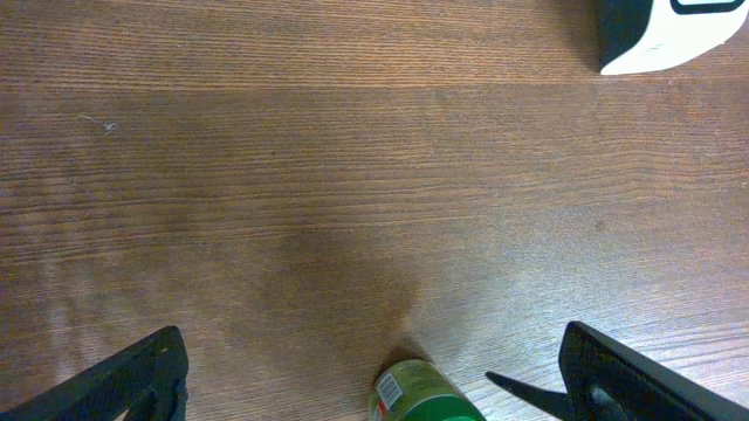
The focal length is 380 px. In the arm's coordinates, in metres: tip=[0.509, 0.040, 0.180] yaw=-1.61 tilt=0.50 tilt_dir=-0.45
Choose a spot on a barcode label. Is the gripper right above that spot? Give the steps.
Barcode label: at (389, 390)
Where the gripper would land: (318, 257)
Offset right in the picture ≈ 0.049 m
Offset up in the picture ≈ -0.091 m
Picture right, in the arm's axes = (cos(yaw), sin(yaw)) = (cos(-1.61), sin(-1.61)) = (-0.039, -0.999)
Picture up, in the arm's axes = (-sin(yaw), cos(yaw)) = (0.999, -0.039)
Move = offset right * picture right + offset up * picture up = 0.049 * (-0.039, -0.999) + (-0.091) * (0.999, -0.039) = (-0.093, -0.045) m
Goal = tip + move = (0.509, 0.040) + (-0.093, -0.045) = (0.416, -0.005) m
Length of the move = sqrt((-0.093)^2 + (-0.045)^2) = 0.103 m
Lined up (within 0.02 m)? 0.103 >= 0.02, so no
